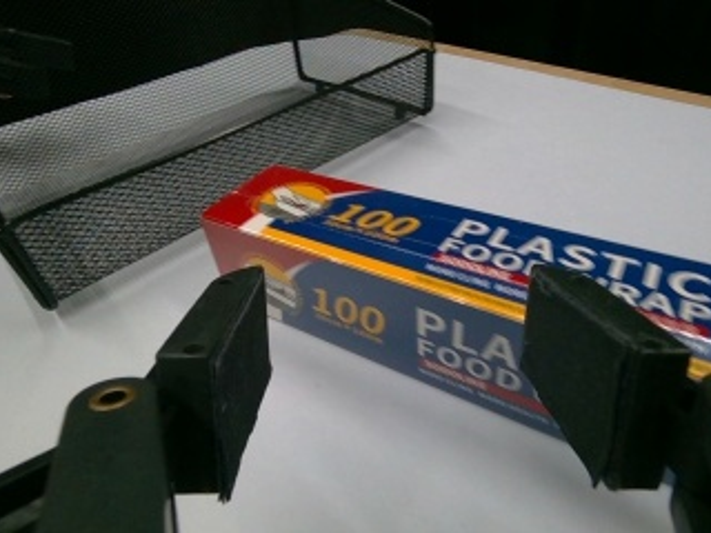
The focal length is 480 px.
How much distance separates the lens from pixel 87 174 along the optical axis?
0.39 metres

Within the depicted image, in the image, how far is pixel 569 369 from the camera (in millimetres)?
85

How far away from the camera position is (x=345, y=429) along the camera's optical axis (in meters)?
0.19

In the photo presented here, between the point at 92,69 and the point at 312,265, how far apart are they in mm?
470

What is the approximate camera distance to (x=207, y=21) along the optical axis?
23.40 inches

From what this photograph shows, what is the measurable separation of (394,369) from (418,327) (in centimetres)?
3.3

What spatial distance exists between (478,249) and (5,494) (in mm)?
153

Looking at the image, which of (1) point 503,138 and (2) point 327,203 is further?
(1) point 503,138

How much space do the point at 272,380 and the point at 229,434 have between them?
0.457 feet

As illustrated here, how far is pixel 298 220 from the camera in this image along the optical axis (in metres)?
0.21

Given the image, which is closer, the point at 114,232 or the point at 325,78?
the point at 114,232

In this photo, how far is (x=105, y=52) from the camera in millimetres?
524

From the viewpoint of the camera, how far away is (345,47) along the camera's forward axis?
16.41 inches

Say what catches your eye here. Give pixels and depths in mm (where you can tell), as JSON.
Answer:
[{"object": "basket", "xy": [163, 143]}, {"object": "box", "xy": [507, 289], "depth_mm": 162}]

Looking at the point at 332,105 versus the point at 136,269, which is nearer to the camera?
the point at 136,269

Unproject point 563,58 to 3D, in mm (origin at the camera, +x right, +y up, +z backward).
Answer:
(623, 623, -1442)

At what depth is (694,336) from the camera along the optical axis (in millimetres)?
137

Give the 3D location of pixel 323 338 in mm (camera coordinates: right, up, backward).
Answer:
(-15, -33, -224)
